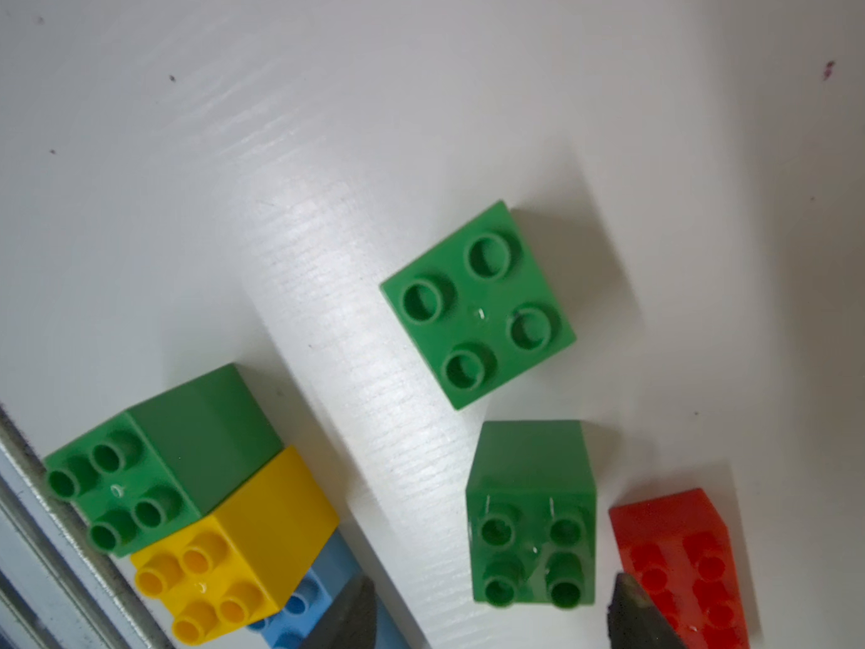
- If the robot kept only the right half of the image, would the yellow brick at (225, 570) still be visible?
- No.
- Between the yellow brick at (225, 570) and the image centre, which has the smaller pixel x-coordinate, the centre or the object?
- The object.
